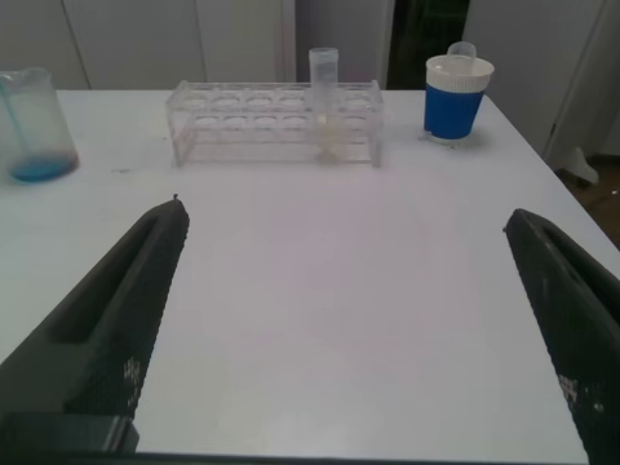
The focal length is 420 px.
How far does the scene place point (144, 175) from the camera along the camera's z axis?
0.48m

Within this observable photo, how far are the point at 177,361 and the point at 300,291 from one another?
0.11 m

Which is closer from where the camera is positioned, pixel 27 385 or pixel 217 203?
pixel 27 385

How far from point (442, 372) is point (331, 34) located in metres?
1.17

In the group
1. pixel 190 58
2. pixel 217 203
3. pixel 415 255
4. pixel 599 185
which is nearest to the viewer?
pixel 415 255

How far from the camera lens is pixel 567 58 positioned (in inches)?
55.65

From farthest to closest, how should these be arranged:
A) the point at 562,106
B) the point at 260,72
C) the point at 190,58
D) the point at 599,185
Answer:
the point at 599,185 > the point at 562,106 > the point at 190,58 > the point at 260,72

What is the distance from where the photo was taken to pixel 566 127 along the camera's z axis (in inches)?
61.75

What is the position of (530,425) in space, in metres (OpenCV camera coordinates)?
(0.134, 0.117, 0.251)

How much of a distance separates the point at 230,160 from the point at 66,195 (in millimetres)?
179

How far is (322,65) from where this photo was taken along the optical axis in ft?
1.50

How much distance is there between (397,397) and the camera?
0.875 ft

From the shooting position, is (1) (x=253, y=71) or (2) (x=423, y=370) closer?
(2) (x=423, y=370)

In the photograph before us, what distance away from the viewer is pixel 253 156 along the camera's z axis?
0.50 metres

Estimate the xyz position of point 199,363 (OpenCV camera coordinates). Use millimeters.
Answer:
(-76, 90, 287)

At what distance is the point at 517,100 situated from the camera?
1537 millimetres

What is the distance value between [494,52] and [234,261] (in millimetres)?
1458

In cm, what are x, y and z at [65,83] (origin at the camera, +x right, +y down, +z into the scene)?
(-81.5, -49.6, 139.4)

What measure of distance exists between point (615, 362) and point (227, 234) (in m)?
0.34

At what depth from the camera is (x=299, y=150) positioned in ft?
1.65

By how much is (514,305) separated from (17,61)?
5.194ft

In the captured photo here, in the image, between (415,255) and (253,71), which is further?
(253,71)

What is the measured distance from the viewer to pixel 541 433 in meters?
0.25
